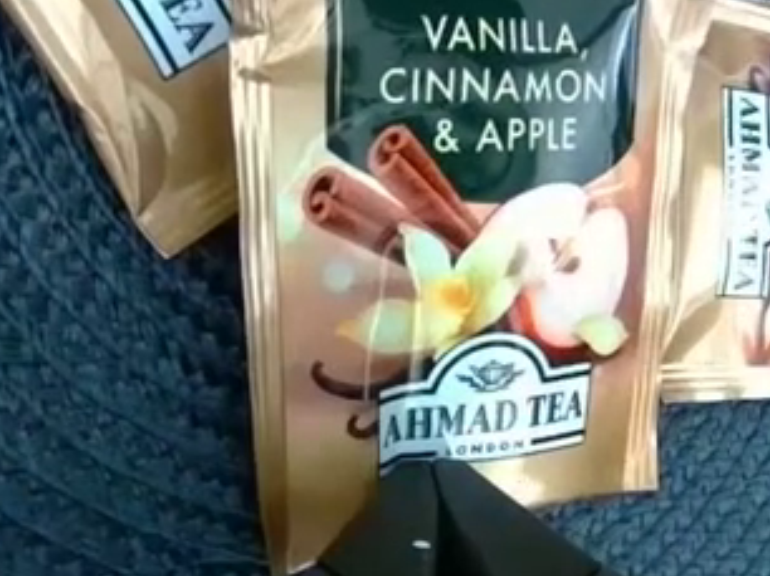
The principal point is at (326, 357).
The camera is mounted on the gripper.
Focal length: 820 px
Query: Estimate where the label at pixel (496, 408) is relative to the camera in 3D, returning x, y, z in centimetres with axes x right, y forward, z up.
Result: (2.2, 10.4, -0.6)
Query: Write the position of the vanilla tea sachet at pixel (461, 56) relative to the camera as x, y, z, in centimetres, using the axes x right, y forward, z up.
Result: (1.5, 9.3, 3.5)
